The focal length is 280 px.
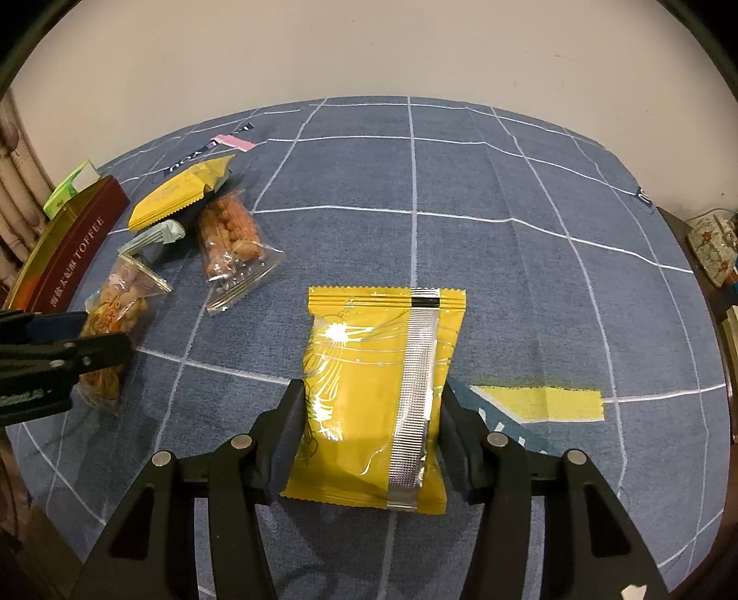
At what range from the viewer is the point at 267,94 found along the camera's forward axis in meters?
0.341

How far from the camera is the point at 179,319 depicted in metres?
0.153

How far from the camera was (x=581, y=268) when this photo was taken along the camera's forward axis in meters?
0.156

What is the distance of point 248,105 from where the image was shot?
0.354 m

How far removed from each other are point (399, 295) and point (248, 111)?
0.460m

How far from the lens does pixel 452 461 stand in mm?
80

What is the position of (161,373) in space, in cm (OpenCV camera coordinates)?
(-12.3, 3.5, 13.4)

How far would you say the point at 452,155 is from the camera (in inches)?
9.01

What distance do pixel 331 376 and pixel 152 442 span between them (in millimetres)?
114

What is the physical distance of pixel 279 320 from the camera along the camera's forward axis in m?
0.149

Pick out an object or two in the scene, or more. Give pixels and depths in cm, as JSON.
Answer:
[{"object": "yellow foil snack packet", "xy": [369, 396], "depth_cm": 10.4}]

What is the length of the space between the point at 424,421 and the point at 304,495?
57 mm

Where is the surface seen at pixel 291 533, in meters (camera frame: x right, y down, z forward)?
(-0.033, 0.094, 0.093)

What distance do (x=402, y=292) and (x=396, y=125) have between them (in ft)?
0.814

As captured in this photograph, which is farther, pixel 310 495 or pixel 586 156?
pixel 586 156

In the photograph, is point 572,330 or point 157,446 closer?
point 157,446

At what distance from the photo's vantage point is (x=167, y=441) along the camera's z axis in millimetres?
113

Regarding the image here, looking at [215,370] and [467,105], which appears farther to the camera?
[467,105]
